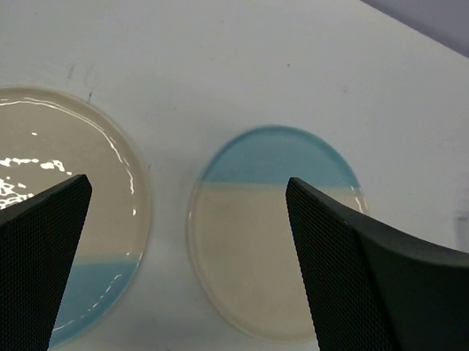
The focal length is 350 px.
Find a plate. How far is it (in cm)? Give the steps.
Position in the image: (241, 241)
Endpoints: (231, 323), (307, 132)
Span in the image = sqrt((307 - 231)^2 + (323 - 132)^2) = 206 px
True span ≈ 20.9 cm
Distance = focal length * true span / span in the image = 350 * 20.9 / 206 = 35.5 cm
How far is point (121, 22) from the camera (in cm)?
34.3
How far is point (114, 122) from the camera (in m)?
0.316
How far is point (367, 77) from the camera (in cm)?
43.6
